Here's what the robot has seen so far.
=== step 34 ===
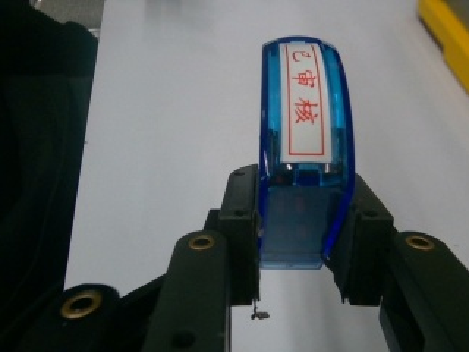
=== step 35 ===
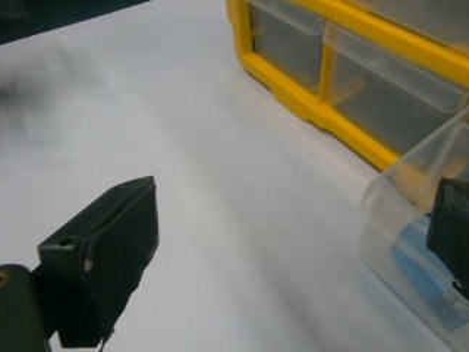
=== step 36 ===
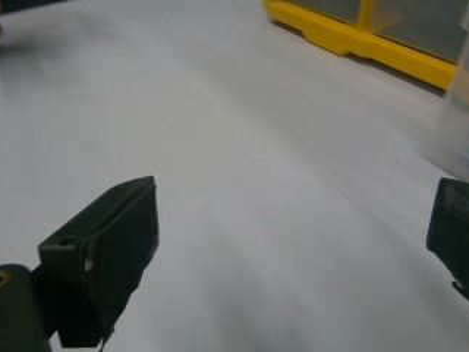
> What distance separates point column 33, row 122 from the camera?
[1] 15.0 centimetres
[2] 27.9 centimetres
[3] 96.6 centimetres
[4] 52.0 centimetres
2
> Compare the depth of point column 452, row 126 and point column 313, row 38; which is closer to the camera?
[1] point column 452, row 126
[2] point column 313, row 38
1
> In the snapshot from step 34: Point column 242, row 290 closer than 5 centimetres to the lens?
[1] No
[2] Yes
1
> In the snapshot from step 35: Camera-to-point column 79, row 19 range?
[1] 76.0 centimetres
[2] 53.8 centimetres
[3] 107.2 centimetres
2
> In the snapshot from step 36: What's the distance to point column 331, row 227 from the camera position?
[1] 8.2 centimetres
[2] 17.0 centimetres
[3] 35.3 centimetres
2
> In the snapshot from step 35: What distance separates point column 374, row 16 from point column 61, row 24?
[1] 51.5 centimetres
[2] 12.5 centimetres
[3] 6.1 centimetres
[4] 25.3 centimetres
1
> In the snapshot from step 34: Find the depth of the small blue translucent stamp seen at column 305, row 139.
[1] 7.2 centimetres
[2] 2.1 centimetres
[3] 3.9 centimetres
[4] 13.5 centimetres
1
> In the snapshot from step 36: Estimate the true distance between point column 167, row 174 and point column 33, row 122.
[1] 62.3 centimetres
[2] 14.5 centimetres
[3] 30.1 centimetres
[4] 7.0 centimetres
2
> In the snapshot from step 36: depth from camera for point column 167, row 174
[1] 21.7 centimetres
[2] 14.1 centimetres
1
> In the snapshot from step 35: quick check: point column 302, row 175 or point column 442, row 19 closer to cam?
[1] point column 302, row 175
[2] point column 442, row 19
2
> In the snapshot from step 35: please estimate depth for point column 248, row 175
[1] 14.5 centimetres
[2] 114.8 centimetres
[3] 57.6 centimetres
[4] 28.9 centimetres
4
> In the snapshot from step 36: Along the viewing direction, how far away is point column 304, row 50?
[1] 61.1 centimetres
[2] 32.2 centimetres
2
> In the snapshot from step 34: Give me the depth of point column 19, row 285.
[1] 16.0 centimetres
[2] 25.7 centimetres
2
